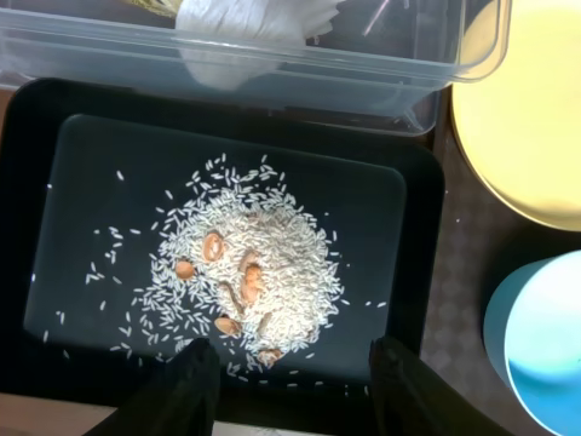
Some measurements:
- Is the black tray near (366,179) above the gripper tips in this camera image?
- yes
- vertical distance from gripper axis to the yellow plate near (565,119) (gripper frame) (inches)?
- up by 0.4 inches
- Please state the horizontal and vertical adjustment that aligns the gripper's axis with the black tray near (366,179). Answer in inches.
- right by 2.2 inches; down by 1.1 inches
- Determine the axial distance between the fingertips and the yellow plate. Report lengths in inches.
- 8.8 inches
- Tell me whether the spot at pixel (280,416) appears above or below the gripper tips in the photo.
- below
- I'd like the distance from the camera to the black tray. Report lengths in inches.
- 11.1 inches
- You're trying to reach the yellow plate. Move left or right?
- right
